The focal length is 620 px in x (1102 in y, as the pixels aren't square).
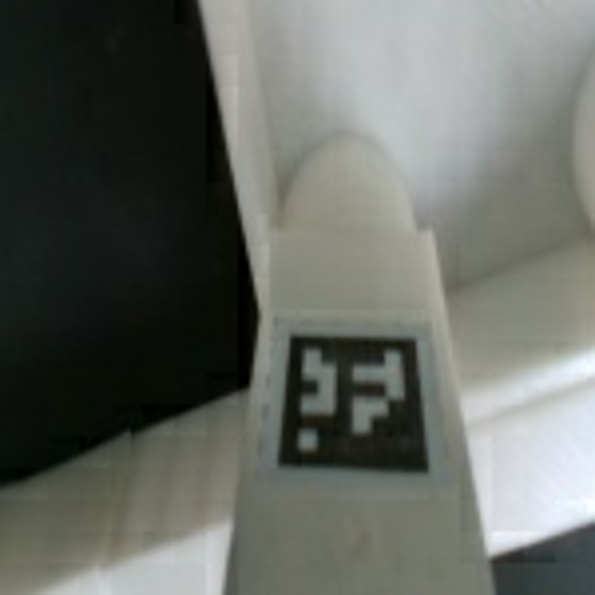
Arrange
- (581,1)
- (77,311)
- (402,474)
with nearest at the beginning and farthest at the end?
(402,474), (581,1), (77,311)

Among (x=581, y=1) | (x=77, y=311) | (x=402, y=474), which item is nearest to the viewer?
(x=402, y=474)

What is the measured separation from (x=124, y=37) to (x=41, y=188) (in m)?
0.03

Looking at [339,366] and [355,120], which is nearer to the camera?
[339,366]

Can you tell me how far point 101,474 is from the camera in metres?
0.16

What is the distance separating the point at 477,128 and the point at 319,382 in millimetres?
73

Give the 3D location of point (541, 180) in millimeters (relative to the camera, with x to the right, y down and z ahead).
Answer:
(56, -15, 144)

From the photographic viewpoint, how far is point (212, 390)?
6.38 inches

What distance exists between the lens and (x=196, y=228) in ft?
0.49

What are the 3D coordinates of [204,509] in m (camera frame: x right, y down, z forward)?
(-0.021, 0.027, 0.143)

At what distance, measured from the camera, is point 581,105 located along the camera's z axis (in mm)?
137

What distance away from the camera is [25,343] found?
159 millimetres

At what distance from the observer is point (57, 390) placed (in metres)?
0.16

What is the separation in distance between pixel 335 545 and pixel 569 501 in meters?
0.08

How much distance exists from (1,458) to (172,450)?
49 mm

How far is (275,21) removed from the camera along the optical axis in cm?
13.5

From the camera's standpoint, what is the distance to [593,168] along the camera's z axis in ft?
0.43

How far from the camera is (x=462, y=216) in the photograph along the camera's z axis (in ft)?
0.48

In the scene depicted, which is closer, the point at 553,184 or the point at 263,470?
the point at 263,470

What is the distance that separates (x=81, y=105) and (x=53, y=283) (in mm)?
28

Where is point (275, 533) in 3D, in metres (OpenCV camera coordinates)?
(-0.002, 0.015, 0.071)

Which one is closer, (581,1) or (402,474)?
(402,474)
